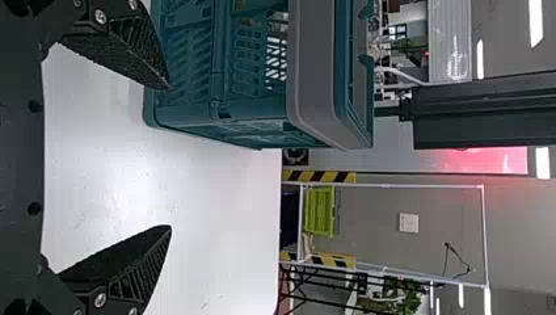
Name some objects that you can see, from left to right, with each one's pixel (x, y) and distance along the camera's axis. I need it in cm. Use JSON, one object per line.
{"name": "teal plastic basket", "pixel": [227, 59], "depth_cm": 31.1}
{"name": "lime green plastic crate", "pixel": [320, 204], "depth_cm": 195.6}

